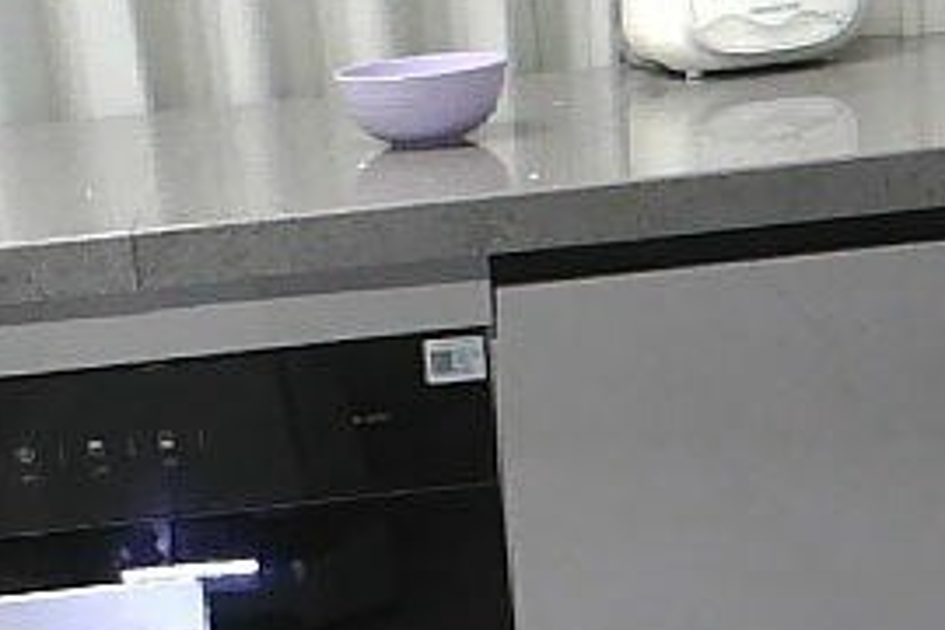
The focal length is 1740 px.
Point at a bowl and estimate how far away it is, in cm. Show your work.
Pixel: (428, 96)
Edge pixels: (344, 99), (495, 99)
Size in pixels = 495 − 344 = 151 px
Actual size ≈ 11.3 cm
Distance from the camera = focal length × actual size ÷ size in pixels = 1740 × 11.3 ÷ 151 = 130.2 cm
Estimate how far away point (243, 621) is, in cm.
119.0
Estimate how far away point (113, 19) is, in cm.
169.8
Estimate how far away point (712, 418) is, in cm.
119.3
